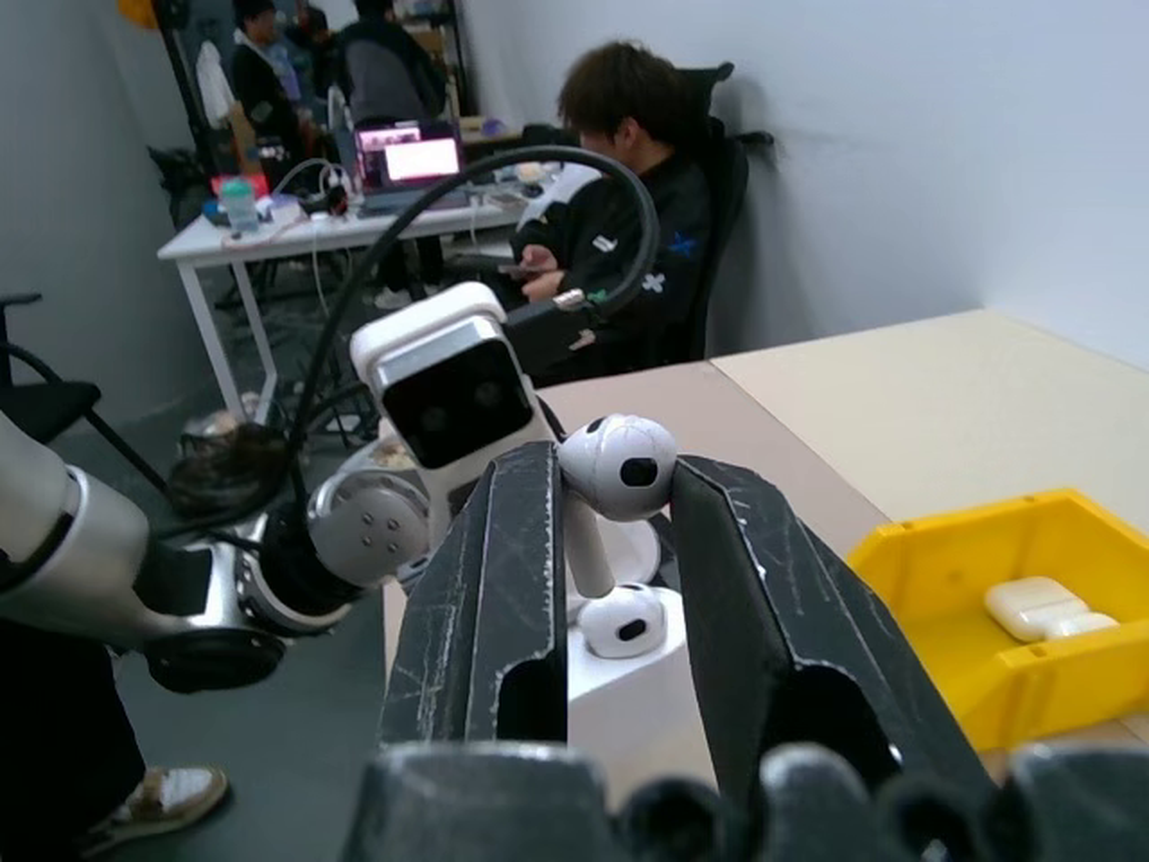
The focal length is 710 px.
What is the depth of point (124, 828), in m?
1.270
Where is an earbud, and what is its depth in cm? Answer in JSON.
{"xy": [616, 462], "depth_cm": 10.0}
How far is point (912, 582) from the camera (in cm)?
41.2
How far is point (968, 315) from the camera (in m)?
0.860
